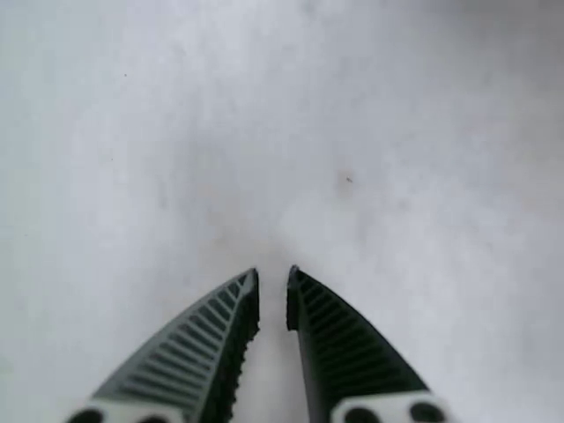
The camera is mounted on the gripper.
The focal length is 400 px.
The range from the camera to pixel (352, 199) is 133 millimeters.
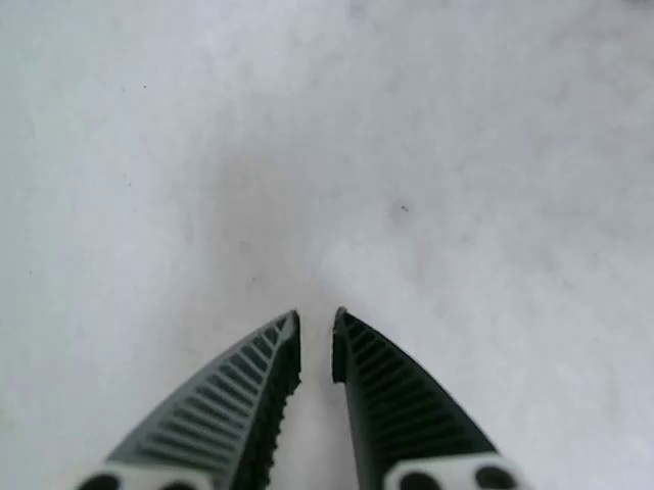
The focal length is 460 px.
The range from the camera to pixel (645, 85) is 110 millimeters.
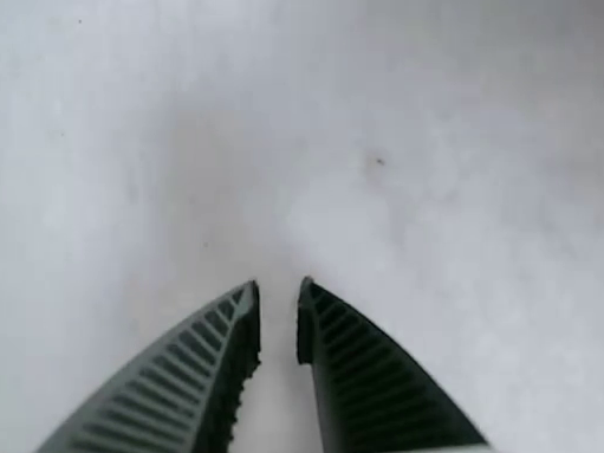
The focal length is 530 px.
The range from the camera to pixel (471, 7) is 126 millimeters.
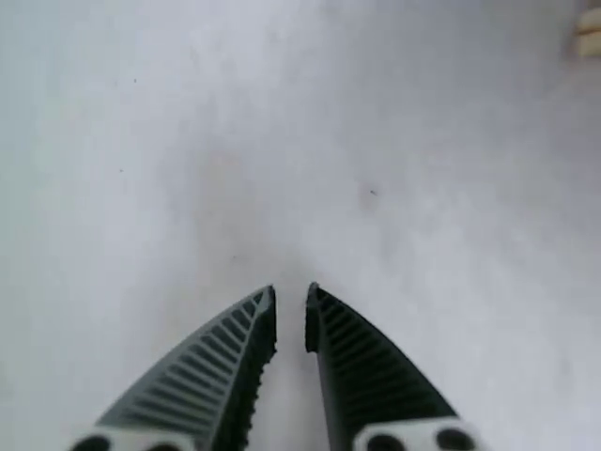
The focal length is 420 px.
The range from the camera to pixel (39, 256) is 207 millimeters.
